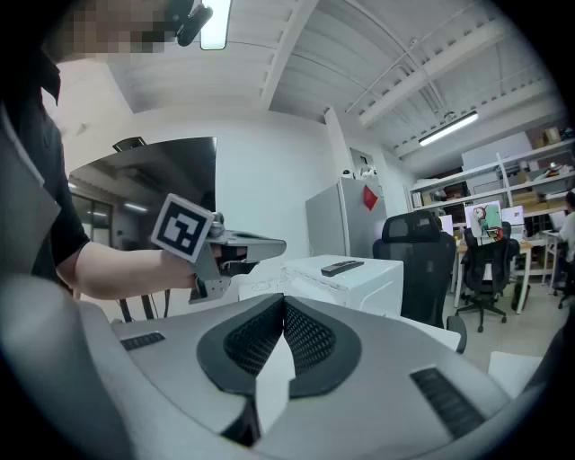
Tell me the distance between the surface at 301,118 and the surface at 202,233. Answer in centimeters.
About 205.0 cm
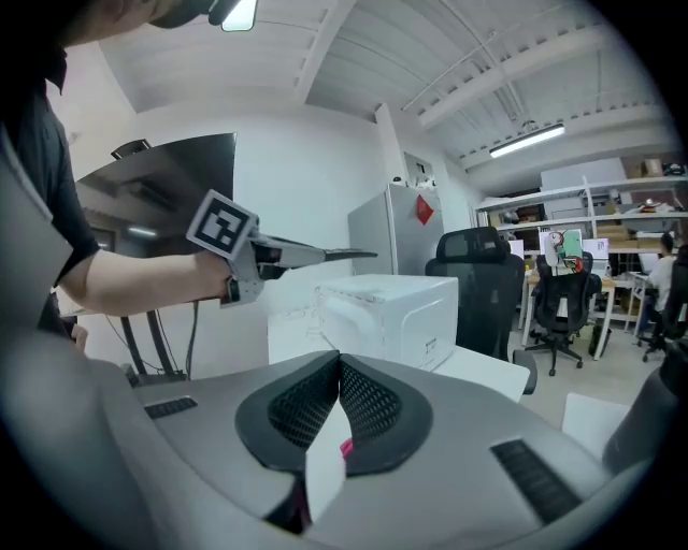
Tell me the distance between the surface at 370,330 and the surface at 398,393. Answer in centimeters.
About 28.9 cm
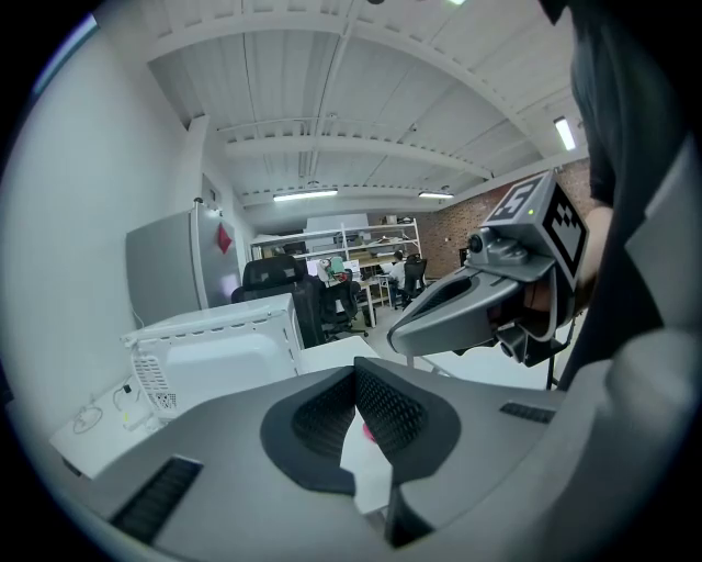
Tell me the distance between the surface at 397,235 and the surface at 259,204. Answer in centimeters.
About 355.9 cm
